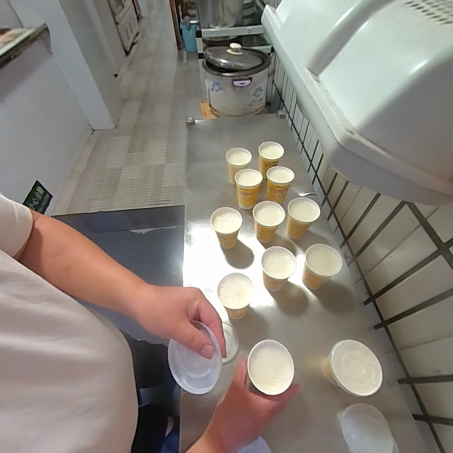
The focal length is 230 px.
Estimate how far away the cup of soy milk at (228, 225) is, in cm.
60.7
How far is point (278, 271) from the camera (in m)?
0.508
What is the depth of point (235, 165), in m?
0.717
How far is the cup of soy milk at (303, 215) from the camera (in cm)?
62.1
